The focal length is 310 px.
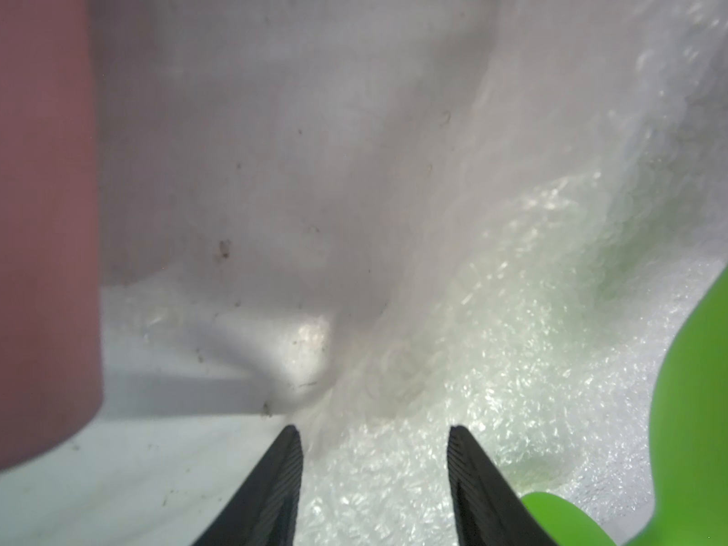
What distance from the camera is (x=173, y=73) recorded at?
6.2 centimetres

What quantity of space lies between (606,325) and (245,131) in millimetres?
170

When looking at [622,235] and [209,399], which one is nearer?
[209,399]

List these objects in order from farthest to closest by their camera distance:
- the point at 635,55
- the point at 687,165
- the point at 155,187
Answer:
1. the point at 687,165
2. the point at 635,55
3. the point at 155,187

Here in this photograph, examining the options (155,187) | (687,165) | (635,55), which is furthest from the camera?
(687,165)

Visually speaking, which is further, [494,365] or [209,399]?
[494,365]

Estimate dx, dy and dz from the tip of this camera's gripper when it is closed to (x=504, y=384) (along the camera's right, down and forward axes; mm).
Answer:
(58, -2, 41)

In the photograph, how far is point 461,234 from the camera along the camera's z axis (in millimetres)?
97

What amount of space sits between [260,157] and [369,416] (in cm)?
9.3

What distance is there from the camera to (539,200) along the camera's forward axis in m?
0.10

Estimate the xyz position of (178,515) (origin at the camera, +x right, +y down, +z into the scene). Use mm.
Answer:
(-62, 77, 109)

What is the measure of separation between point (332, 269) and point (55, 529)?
0.357 ft

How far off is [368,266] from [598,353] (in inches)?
5.42

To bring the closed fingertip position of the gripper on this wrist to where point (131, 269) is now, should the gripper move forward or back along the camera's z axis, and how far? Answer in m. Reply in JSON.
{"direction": "back", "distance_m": 0.021}

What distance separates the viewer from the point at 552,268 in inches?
4.54

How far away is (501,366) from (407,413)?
0.148ft

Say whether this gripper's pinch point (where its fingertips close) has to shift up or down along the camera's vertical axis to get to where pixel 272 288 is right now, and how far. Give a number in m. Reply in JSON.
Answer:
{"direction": "up", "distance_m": 0.045}

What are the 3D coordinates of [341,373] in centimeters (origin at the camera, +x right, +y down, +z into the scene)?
(-0.7, 3.2, 10.6)

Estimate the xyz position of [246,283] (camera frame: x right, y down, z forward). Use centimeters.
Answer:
(-3.1, 0.2, 8.4)

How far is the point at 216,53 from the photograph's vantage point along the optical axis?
0.06 meters

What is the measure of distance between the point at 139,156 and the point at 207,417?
71 mm

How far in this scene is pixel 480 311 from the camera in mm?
114

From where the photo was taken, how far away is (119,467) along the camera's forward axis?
0.10 meters

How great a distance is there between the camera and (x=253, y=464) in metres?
0.11

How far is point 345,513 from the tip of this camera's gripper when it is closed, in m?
0.07

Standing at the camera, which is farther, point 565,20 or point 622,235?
point 622,235

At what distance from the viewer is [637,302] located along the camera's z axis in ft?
0.47
